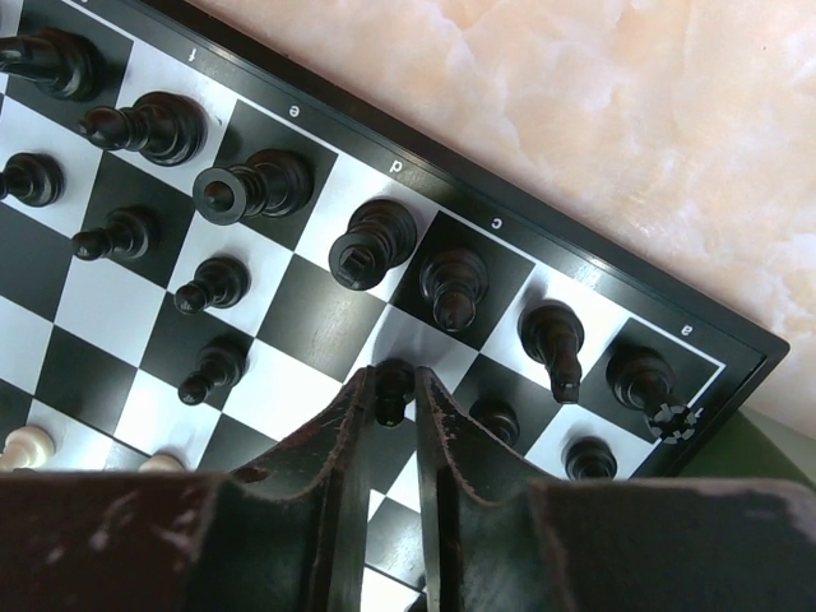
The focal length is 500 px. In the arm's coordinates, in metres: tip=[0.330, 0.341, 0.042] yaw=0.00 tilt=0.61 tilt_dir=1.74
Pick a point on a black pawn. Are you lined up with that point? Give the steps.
Black pawn: pixel (393, 395)
Going straight down, the gripper lands at: (395, 377)
Error right in the picture: about -0.001 m
Error up in the picture: about -0.004 m
Picture right, in the arm's axes = (cos(yaw), sin(yaw)) = (cos(0.00), sin(0.00)) = (1.000, 0.000)
Picture up, in the arm's axes = (-sin(yaw), cos(yaw)) = (0.000, 1.000)
Move = error right * picture right + error up * picture up = -0.001 * (1.000, 0.000) + (-0.004) * (0.000, 1.000) = (-0.001, -0.004) m
New position = tip + move = (0.330, 0.341) + (-0.001, -0.004) = (0.329, 0.337) m
Distance to move = sqrt((-0.001)^2 + (-0.004)^2) = 0.004 m
Lined up (within 0.02 m)? 0.004 < 0.02, so yes
